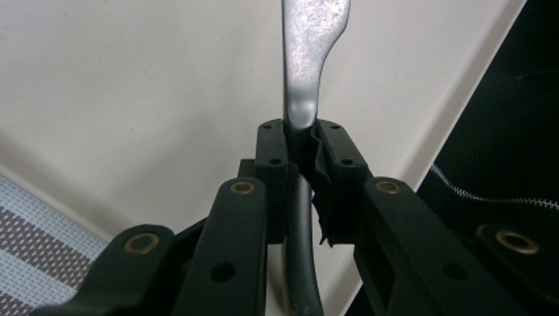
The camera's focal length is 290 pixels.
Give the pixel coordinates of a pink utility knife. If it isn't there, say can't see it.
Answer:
can't see it
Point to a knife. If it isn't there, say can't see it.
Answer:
[306, 79]
